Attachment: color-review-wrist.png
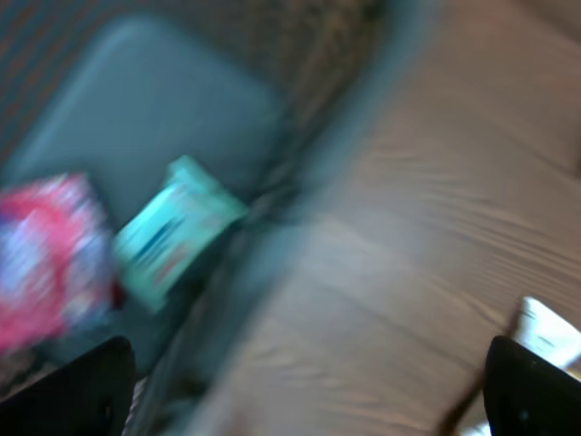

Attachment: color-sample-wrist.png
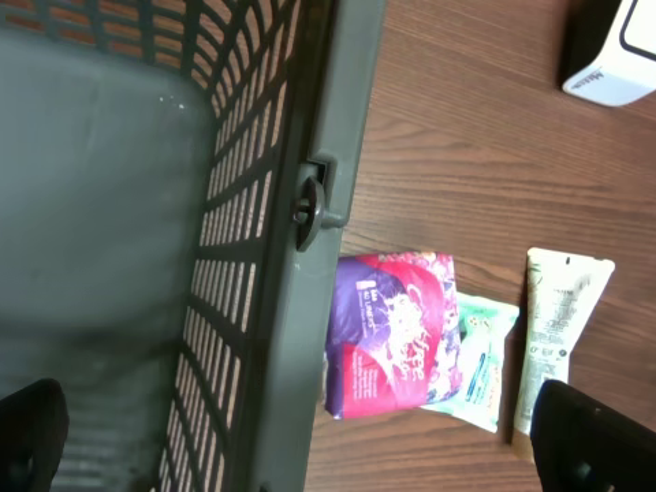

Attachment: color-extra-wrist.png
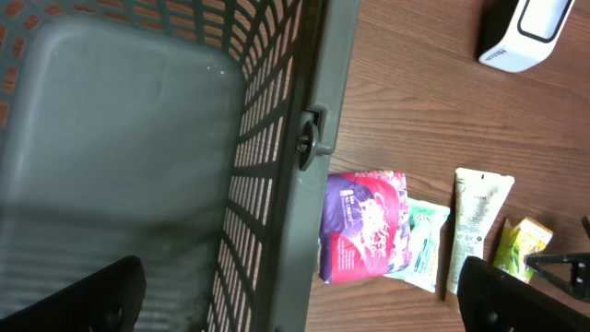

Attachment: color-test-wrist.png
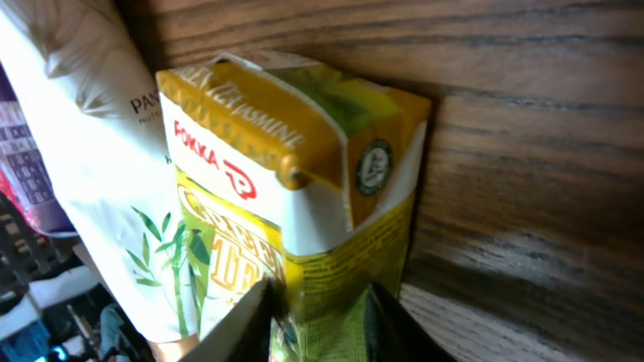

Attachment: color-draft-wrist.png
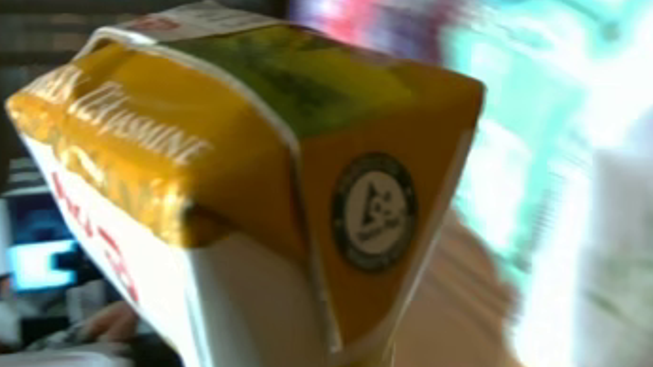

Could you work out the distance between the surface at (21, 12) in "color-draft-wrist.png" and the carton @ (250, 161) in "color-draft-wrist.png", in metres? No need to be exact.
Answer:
0.42
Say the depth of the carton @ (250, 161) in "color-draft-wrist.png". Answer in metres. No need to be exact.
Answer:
0.05
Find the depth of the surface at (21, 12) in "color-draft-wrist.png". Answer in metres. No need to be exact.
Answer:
0.41
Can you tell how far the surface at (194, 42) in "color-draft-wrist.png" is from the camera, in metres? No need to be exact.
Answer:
0.07
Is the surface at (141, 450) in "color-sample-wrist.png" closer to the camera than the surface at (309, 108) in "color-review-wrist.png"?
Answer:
yes
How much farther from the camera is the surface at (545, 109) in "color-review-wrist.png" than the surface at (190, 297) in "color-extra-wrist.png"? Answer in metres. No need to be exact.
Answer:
0.13
